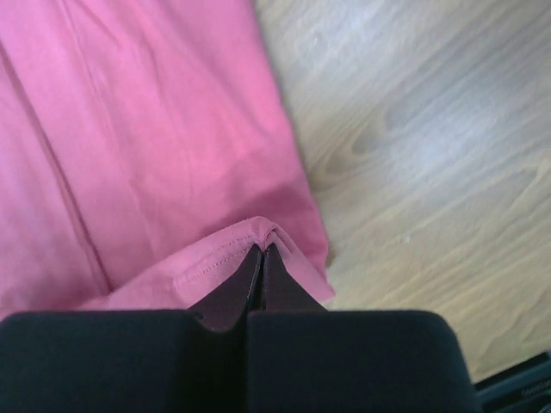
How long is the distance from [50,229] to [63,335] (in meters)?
0.267

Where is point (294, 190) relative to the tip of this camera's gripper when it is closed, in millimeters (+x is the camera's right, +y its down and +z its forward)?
(17, -31, 64)

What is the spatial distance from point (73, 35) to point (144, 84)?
0.171ft

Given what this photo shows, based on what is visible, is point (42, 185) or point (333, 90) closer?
point (333, 90)

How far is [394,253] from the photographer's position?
8.73 inches

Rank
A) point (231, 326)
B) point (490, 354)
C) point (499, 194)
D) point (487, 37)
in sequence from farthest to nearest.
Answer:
point (490, 354) → point (499, 194) → point (487, 37) → point (231, 326)

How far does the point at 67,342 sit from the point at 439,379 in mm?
35

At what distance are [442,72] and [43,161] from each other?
10.42 inches

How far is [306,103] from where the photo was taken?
0.202 m

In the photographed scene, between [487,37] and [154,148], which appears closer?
[487,37]

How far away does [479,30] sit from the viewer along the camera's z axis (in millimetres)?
179

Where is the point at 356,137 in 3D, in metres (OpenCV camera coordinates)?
(0.048, -0.043, 0.203)

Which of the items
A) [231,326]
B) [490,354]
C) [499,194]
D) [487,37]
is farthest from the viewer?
[490,354]

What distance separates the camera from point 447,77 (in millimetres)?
187

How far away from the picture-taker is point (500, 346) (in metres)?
0.231

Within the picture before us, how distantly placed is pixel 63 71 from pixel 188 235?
0.132 meters

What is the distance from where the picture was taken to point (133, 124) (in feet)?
0.715

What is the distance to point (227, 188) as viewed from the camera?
0.220 m

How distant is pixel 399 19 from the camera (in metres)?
0.182

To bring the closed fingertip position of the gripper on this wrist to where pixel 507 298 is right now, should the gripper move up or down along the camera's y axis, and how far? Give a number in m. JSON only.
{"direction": "down", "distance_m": 0.040}

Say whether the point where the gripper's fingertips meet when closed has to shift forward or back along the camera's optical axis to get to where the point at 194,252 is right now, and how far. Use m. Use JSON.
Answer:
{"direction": "forward", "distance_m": 0.036}

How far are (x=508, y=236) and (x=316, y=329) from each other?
225 millimetres

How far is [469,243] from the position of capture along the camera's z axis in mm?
213

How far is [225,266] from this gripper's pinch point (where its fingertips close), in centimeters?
3.3

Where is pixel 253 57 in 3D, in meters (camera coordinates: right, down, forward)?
(-0.014, -0.088, 0.196)

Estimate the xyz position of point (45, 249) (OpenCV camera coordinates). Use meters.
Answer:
(-0.180, 0.032, 0.258)
